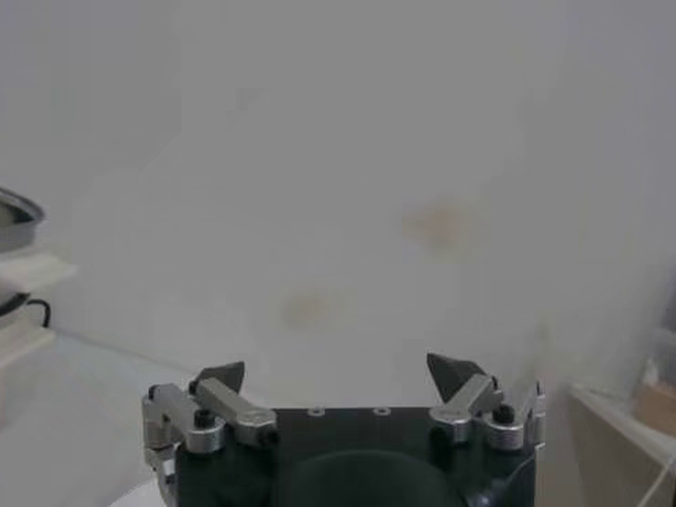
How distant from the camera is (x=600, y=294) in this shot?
25.67 inches

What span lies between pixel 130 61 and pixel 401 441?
2.080 feet

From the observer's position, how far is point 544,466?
0.699 meters

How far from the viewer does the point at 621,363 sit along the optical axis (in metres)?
0.671

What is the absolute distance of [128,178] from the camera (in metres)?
0.626

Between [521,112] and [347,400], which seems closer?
[521,112]

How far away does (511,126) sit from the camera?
24.00 inches

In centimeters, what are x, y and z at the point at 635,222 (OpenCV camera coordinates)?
(40.7, -4.2, 63.6)

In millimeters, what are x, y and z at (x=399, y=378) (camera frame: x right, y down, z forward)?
(90, 183, 668)

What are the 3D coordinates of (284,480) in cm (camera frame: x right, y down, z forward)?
(-1.5, 6.5, 12.8)

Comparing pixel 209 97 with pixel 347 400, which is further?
pixel 347 400

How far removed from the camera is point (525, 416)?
0.513 ft

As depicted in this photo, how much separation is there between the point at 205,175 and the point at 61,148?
216mm

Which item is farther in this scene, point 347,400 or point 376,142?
point 347,400

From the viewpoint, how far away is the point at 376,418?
161mm

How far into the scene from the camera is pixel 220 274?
2.098ft

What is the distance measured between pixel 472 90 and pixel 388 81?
0.110 meters

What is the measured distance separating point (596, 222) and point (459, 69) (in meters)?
0.280

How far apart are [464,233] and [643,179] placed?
0.249m

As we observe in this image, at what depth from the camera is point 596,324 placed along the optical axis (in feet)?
2.164

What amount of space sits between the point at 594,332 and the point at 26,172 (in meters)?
0.849
